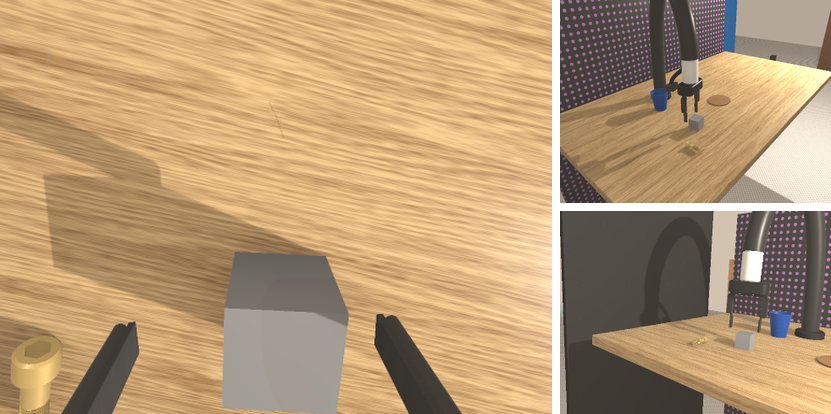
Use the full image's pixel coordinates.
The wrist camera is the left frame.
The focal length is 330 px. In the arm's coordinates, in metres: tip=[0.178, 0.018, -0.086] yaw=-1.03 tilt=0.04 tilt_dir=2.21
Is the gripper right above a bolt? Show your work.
Bolt: pixel (36, 382)
Where the gripper would land: (257, 322)
Offset right in the picture ≈ -0.095 m
Offset up in the picture ≈ -0.045 m
Picture right, in the arm's axes = (cos(yaw), sin(yaw)) = (cos(-1.03), sin(-1.03)) = (0.515, -0.857)
Picture up, in the arm's axes = (-sin(yaw), cos(yaw)) = (0.857, 0.515)
Move = offset right * picture right + offset up * picture up = -0.095 * (0.515, -0.857) + (-0.045) * (0.857, 0.515) = (-0.087, 0.058) m
Target = tip + move = (0.178, 0.018) + (-0.087, 0.058) = (0.091, 0.076) m
Distance to move = sqrt((-0.087)^2 + 0.058^2) = 0.105 m
Lined up (within 0.02 m)? 0.105 >= 0.02, so no
